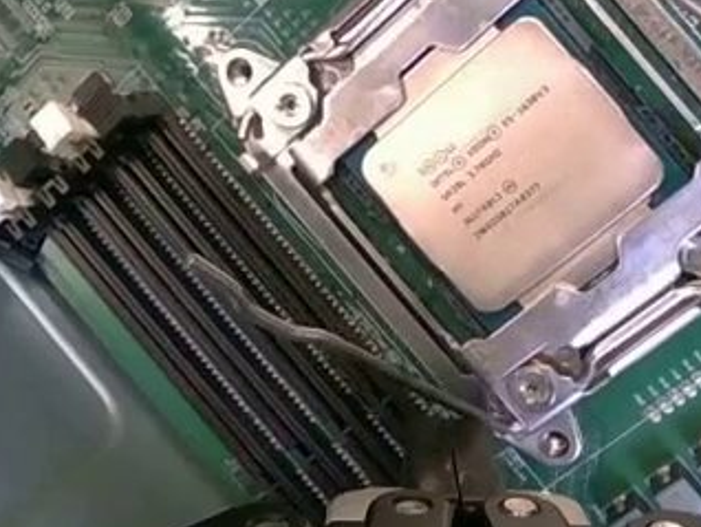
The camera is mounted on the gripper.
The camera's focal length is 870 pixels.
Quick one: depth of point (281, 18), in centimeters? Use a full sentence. The distance from the camera to point (281, 18) is 16 centimeters.
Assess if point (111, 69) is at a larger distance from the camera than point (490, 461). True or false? true
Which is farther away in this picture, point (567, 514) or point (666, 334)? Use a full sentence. Of point (567, 514) and point (666, 334), the one sitting further away is point (666, 334).
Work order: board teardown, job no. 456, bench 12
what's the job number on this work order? The job number is 456.
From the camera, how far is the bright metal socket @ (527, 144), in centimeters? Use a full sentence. Along the camera's viewing axis, the bright metal socket @ (527, 144) is 15 centimeters out.
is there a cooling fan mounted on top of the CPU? No, nothing's on it.
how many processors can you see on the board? There is one processor.
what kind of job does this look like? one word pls Disassembly
